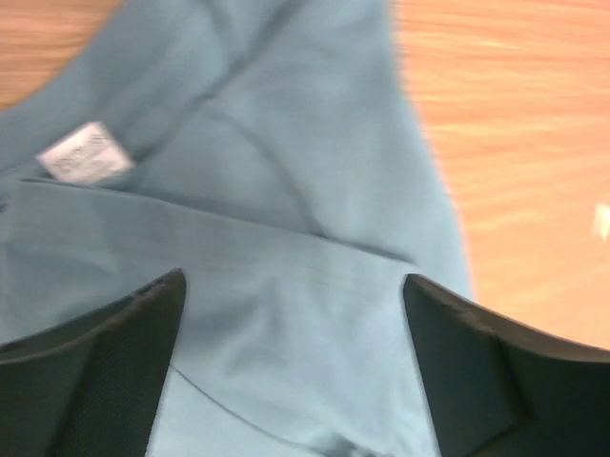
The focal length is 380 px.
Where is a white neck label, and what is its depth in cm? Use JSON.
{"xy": [88, 157], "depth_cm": 14.3}
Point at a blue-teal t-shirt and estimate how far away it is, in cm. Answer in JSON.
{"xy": [284, 183], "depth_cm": 18.1}
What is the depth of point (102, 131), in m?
0.144
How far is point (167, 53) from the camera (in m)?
0.149
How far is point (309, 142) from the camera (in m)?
0.182
